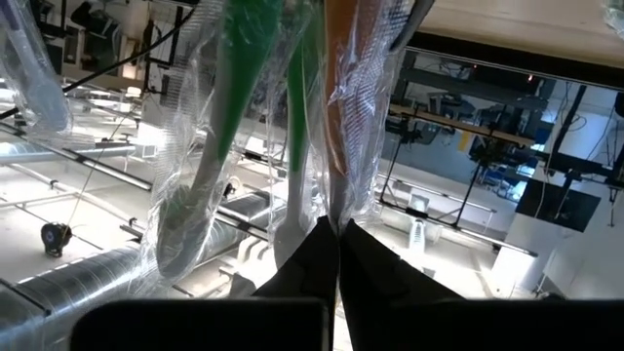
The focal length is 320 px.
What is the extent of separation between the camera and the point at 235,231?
3.684m

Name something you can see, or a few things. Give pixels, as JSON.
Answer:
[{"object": "wrapped toothbrush", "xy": [330, 144]}]

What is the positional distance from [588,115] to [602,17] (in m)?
3.427

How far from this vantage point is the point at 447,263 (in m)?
4.200

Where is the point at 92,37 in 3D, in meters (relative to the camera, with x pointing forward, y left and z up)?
(4.529, 3.215, 2.039)

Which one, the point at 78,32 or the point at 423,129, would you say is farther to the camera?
the point at 78,32

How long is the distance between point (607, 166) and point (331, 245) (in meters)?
3.737

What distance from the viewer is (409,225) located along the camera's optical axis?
13.454ft

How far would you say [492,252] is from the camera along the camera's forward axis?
4313 mm

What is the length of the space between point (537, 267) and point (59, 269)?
5423 mm

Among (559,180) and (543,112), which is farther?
(559,180)

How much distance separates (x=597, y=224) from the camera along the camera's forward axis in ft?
13.452

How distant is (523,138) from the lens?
2.565m

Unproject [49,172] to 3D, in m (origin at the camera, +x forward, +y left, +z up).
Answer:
(4.333, 3.670, 0.084)

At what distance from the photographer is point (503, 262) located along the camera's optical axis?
14.000ft

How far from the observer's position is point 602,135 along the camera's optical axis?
2.828 meters

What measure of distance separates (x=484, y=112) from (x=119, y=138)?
4.730 m

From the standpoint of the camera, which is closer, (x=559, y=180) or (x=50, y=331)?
(x=50, y=331)
